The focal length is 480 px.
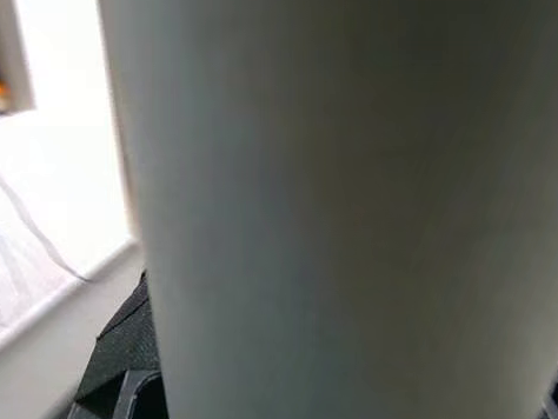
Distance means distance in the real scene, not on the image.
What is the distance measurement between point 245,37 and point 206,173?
1.5cm

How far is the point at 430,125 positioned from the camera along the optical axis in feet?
0.157

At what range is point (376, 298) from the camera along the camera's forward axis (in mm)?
53

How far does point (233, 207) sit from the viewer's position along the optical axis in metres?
0.052

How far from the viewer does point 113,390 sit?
6.9 cm

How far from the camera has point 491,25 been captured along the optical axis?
4.6 cm

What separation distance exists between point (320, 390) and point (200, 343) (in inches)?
0.62

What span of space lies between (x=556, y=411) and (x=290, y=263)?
0.044 meters

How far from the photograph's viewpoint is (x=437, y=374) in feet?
0.188

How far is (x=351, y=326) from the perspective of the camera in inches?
2.15

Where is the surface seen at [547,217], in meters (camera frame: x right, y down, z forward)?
(0.029, 0.001, 0.053)

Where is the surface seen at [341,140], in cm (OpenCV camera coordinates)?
(0.6, -0.7, 4.8)

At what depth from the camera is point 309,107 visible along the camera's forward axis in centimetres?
4.8

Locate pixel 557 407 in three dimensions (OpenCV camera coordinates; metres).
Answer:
(0.037, 0.026, 0.068)

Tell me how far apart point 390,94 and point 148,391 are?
5.2cm

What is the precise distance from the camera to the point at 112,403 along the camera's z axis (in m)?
0.068
